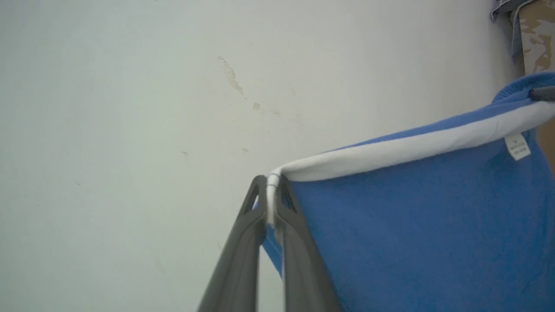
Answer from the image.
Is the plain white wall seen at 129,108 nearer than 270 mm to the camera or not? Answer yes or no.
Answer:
No.
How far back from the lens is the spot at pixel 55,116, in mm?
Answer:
I'd say 390 mm.
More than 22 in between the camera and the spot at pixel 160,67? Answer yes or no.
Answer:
No.
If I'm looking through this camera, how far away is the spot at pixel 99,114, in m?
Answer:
0.410 m.
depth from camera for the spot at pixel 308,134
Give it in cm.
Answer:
I'd estimate 52.3 cm.
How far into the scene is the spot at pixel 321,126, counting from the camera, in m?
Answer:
Estimated at 0.532 m.
